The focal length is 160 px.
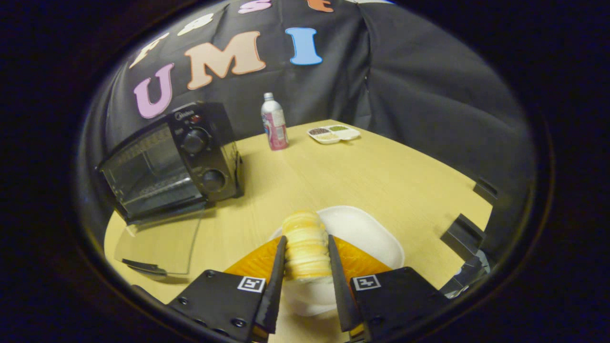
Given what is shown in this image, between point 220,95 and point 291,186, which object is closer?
point 291,186

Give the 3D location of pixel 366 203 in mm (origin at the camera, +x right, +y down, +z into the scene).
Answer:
(88, 45, 226)

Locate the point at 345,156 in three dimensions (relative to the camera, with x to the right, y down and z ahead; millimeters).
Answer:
(88, -59, 370)

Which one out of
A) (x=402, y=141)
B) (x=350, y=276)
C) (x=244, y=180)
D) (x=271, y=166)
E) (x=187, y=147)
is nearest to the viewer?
(x=350, y=276)

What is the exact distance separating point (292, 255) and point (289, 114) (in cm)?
68.9

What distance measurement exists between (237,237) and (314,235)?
13.5cm

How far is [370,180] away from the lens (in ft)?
0.89

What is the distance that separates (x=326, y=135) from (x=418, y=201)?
0.36m

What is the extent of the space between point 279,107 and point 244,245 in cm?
42.2

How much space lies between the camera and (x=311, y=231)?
13.3 centimetres

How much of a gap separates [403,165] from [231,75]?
28.21 inches

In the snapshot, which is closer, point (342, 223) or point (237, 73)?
point (342, 223)

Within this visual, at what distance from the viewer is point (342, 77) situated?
64.4 cm

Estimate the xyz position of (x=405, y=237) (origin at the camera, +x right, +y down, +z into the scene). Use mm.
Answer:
(126, 89, 161)

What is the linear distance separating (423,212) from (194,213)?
40.6cm

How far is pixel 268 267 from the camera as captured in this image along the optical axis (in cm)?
8.6

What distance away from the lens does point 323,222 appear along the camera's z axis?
0.642 feet

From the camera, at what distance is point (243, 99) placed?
53.8 cm

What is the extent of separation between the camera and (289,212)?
232mm

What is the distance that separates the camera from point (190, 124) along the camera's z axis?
0.521ft

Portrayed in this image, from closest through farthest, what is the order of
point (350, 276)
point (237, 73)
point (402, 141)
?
point (350, 276) → point (237, 73) → point (402, 141)

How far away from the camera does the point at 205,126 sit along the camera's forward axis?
17.4 cm

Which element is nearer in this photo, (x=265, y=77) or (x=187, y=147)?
(x=187, y=147)
